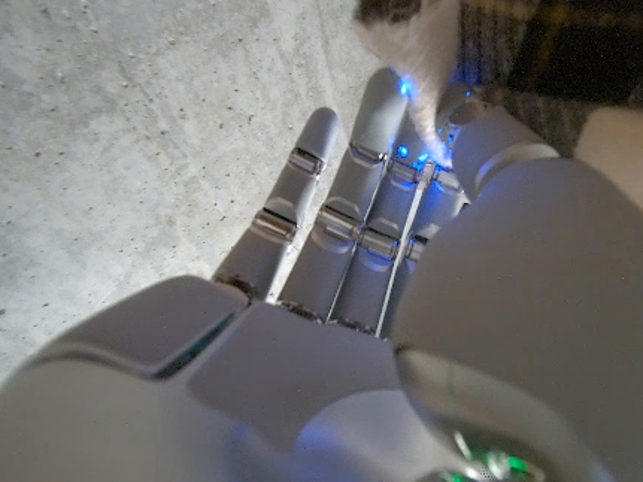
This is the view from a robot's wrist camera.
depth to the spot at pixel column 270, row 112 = 63 centimetres.
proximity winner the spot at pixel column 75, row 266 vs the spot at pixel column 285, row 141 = The spot at pixel column 75, row 266.
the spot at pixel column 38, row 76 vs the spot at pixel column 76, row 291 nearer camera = The spot at pixel column 38, row 76.
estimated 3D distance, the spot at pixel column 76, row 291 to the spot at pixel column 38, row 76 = 23 centimetres.
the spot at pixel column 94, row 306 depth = 51 centimetres.
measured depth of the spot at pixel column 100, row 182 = 47 centimetres.
